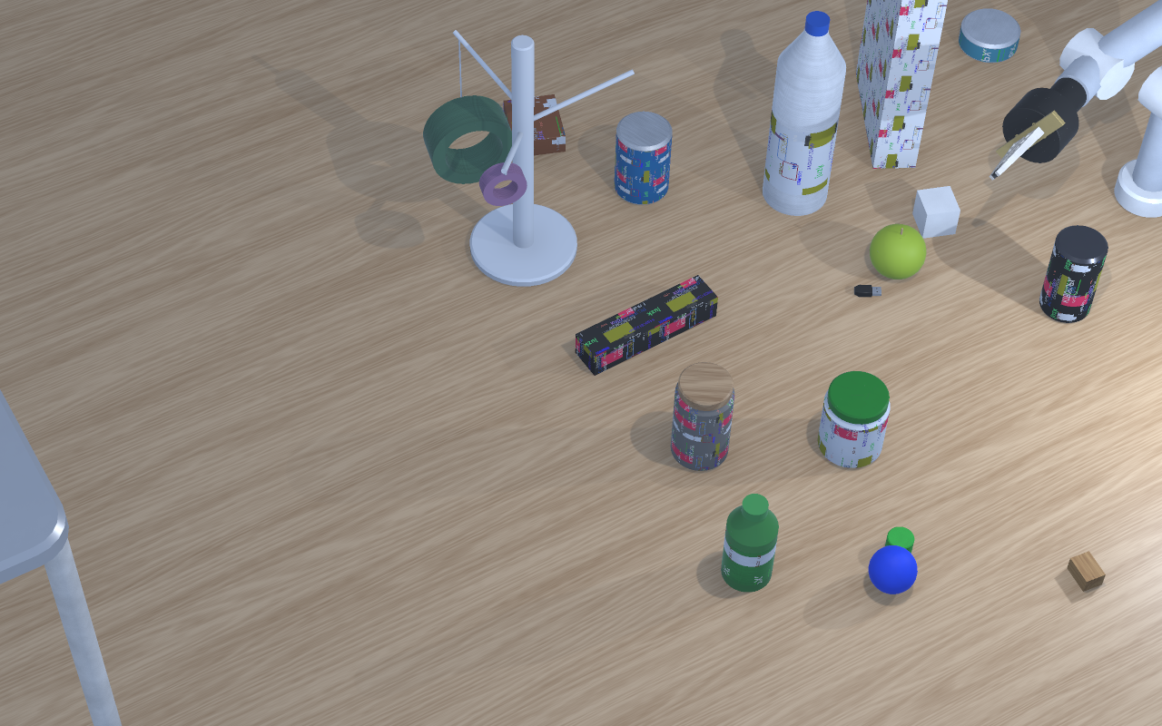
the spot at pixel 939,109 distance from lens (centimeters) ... 306
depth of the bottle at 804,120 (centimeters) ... 279
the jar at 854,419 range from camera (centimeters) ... 259
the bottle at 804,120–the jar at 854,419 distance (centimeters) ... 43
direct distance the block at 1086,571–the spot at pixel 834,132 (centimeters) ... 67
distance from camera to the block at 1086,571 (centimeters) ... 255
